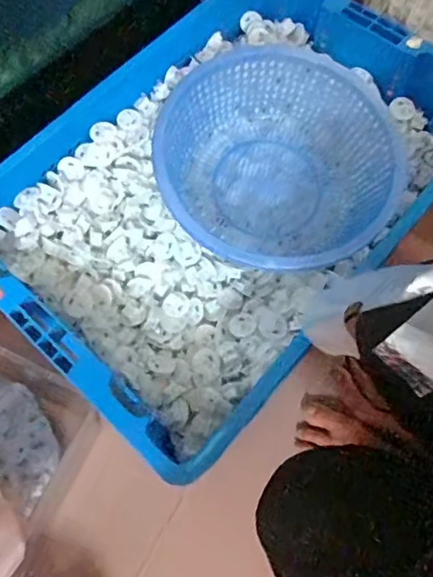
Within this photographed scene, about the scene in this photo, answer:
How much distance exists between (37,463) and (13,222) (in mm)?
314

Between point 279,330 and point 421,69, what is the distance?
381mm

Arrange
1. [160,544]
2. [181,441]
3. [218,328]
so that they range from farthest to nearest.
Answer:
[160,544] → [218,328] → [181,441]

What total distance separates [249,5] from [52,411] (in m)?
0.653

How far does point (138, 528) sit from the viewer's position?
78.5 centimetres

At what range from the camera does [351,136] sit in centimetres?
67.1

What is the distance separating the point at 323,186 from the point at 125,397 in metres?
0.370

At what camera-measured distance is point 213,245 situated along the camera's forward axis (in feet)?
1.880

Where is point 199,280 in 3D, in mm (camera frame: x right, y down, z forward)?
(-21, -12, 679)

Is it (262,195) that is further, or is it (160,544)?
(160,544)

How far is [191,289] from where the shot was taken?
68.5 cm

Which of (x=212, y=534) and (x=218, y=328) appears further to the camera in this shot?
(x=212, y=534)

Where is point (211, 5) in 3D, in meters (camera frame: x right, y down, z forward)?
(-0.008, -0.406, 0.746)

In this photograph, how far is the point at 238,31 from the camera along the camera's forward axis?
771mm

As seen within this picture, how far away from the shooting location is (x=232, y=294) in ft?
2.201

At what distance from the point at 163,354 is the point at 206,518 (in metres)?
0.294

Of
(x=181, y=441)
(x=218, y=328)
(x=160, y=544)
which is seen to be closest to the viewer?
(x=181, y=441)

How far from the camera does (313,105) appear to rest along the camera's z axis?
674mm

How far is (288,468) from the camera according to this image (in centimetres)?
44.1

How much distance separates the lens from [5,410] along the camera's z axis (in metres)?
0.746

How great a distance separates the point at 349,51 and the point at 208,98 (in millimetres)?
219

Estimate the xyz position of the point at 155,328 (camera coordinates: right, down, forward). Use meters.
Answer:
(-0.073, 0.046, 0.666)

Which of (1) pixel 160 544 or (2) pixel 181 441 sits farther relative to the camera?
(1) pixel 160 544
